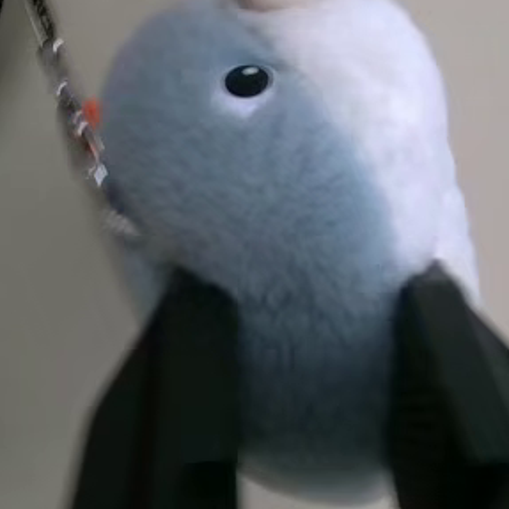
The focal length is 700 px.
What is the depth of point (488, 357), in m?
0.072
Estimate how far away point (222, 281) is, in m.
0.083
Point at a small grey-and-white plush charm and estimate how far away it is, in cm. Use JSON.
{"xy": [282, 199], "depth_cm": 8.1}
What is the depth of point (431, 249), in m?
0.087
